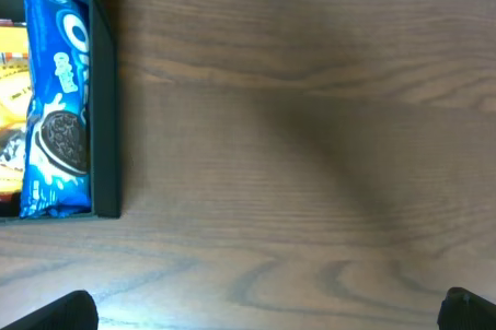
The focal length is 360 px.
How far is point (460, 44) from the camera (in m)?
0.438
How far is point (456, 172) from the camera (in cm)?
41.5
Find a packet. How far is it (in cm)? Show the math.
Position in the image: (55, 197)
Endpoints: (31, 104), (87, 104)
Apparent size = 87 - 31 = 56 px
Actual size ≈ 4.0 cm
Depth = focal length · actual size / apparent size = 360 · 4.0 / 56 = 25.7 cm
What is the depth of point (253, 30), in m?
0.388
